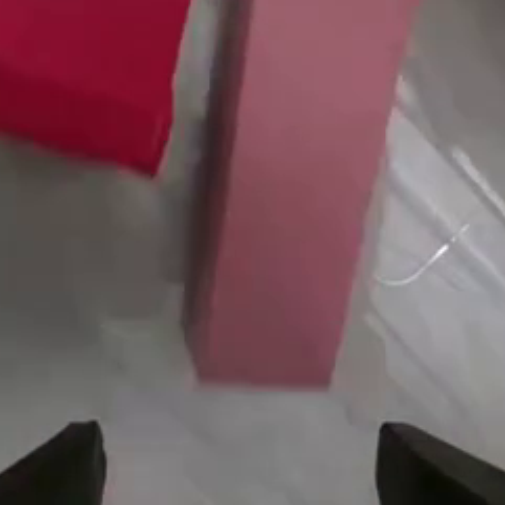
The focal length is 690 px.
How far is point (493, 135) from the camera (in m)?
0.122
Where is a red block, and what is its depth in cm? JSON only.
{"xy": [61, 51], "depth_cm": 8.7}
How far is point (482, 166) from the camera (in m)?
0.124
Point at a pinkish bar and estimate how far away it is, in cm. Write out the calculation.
Position in the image: (300, 166)
Opposite edges: (205, 153), (375, 178)
Apparent size = √((375 - 205)² + (178 - 153)²) = 172 px
Real size ≈ 2.7 cm
Depth = focal length · real size / apparent size = 690 · 2.7 / 172 = 10.8 cm
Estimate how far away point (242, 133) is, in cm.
10.0
